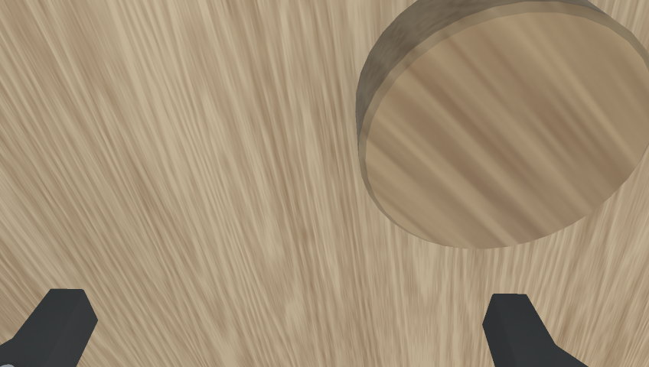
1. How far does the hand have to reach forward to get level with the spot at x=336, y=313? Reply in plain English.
0.9 inches forward.
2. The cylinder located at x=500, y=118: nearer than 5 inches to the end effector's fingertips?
yes
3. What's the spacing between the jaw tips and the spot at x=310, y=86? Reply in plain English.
approx 2.2 inches
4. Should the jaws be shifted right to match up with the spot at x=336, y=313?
yes
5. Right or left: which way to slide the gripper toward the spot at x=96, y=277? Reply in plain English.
Should be left.
